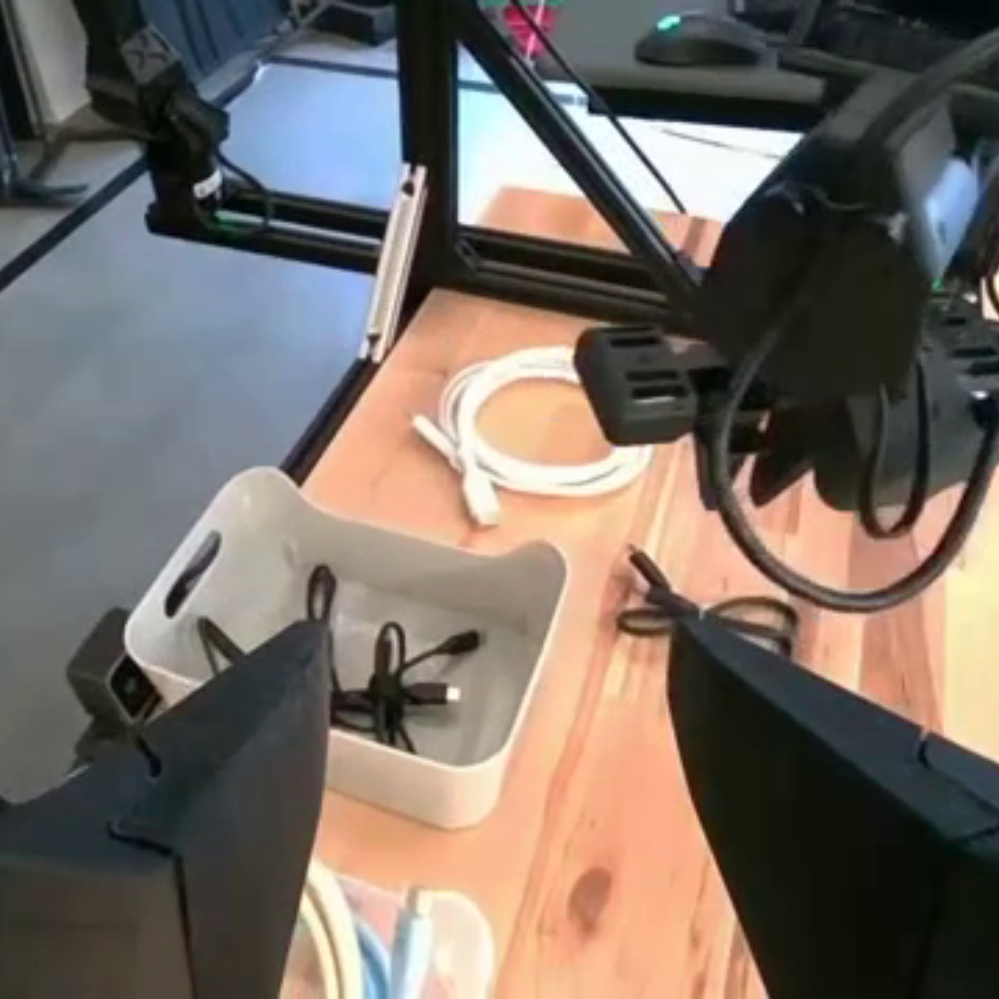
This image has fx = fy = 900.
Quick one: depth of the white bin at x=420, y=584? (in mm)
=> 527 millimetres
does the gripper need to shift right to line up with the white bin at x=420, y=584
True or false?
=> false
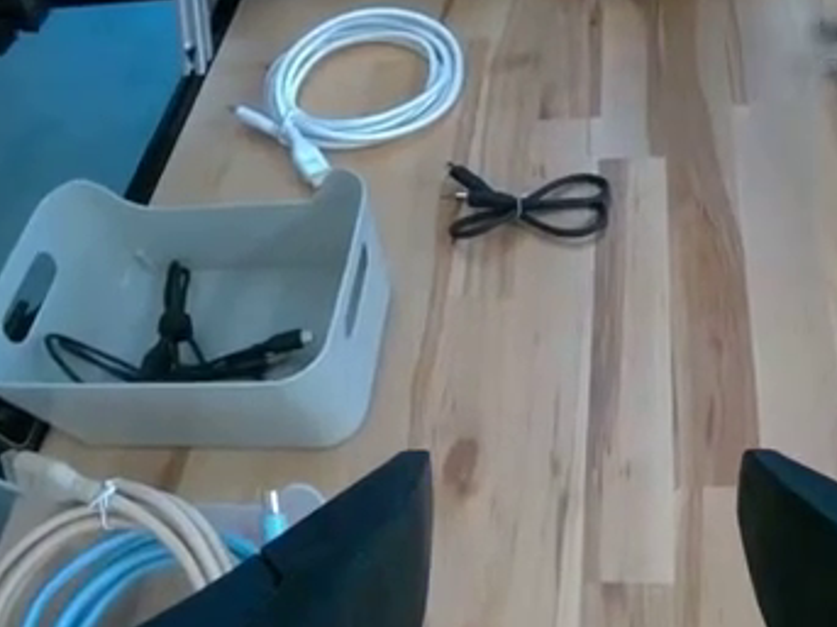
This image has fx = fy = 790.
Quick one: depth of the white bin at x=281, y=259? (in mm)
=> 494 millimetres
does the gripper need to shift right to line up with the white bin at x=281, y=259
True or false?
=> false
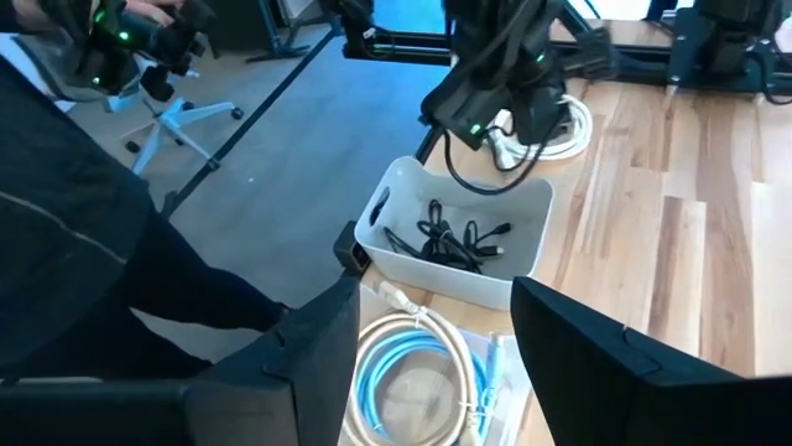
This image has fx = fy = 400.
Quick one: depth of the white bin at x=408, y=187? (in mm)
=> 527 millimetres
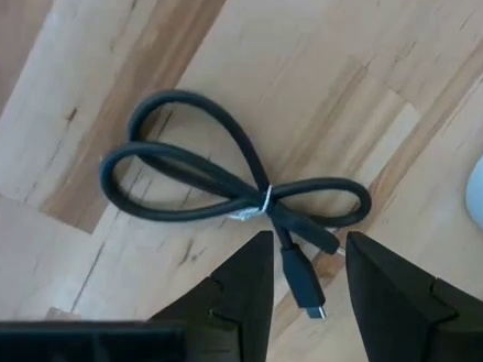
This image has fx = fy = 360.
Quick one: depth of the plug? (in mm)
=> 152 millimetres
